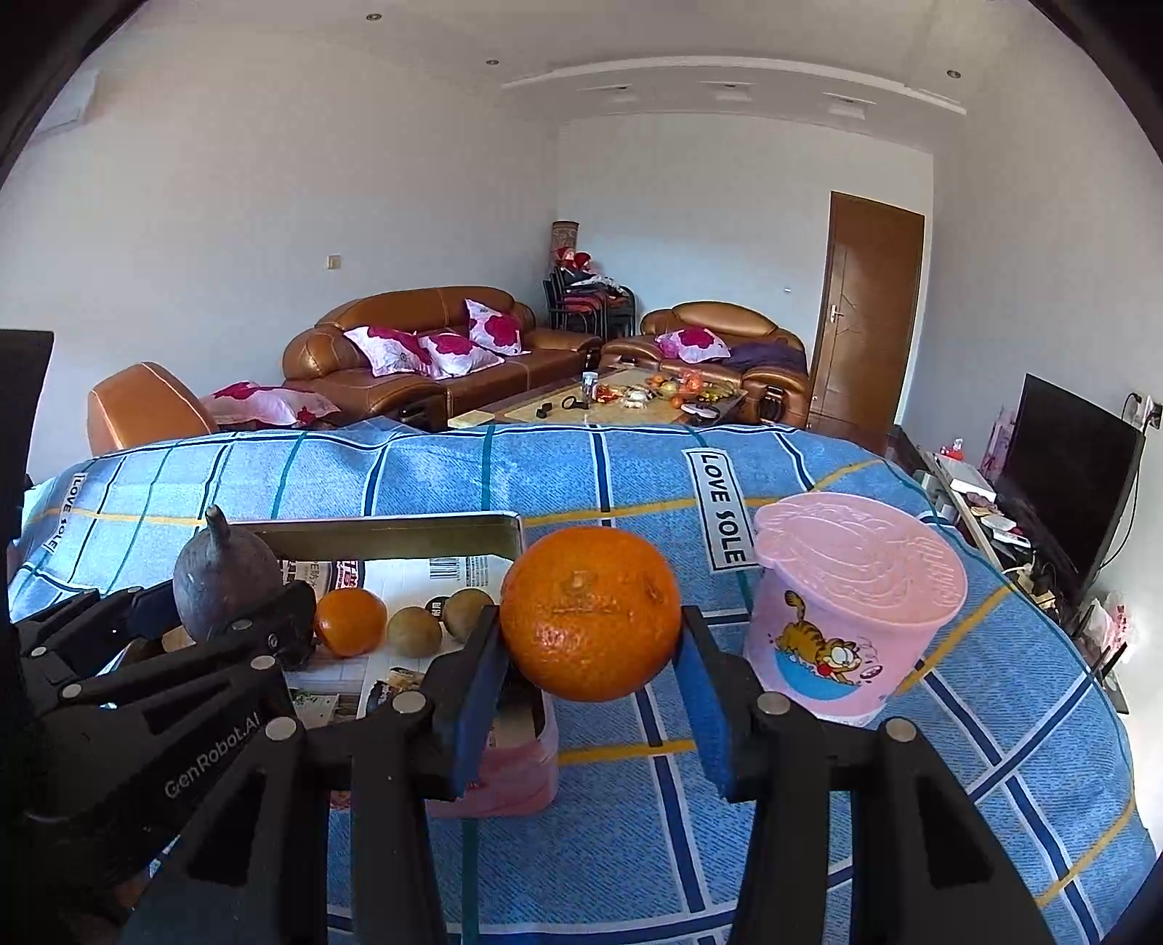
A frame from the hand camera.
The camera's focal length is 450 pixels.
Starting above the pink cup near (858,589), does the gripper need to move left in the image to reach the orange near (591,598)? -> yes
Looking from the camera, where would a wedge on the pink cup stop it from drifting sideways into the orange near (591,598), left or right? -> left
